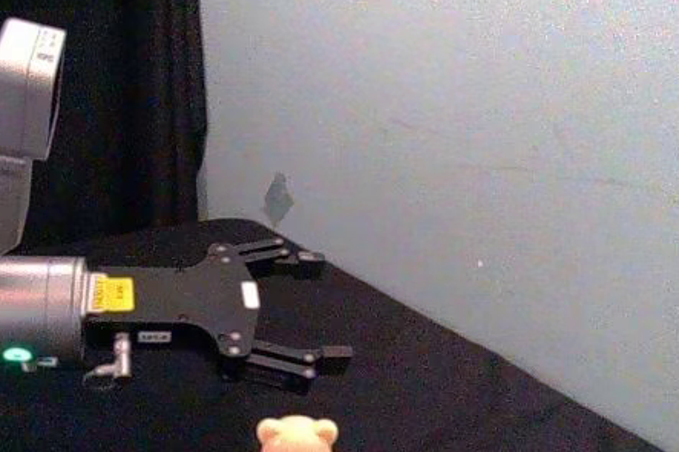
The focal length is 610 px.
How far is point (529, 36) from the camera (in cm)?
46.6
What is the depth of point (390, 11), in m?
0.58
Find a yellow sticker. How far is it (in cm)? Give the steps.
Position in the image: (111, 296)
Edge pixels: (92, 293), (134, 293)
Size in pixels = 134 - 92 = 42 px
Physical size ≈ 2.2 cm
Depth = focal length × physical size / size in pixels = 610 × 2.2 / 42 = 32.0 cm
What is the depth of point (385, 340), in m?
0.57
